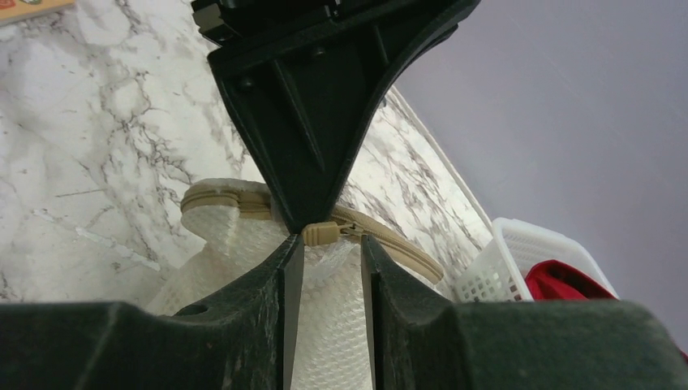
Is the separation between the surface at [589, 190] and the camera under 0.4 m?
no
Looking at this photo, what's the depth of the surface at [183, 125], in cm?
35.6 cm
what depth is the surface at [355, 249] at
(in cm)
16.7 cm
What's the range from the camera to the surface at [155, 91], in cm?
36.0 cm
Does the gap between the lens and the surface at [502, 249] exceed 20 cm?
yes
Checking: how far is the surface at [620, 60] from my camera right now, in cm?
50.3 cm
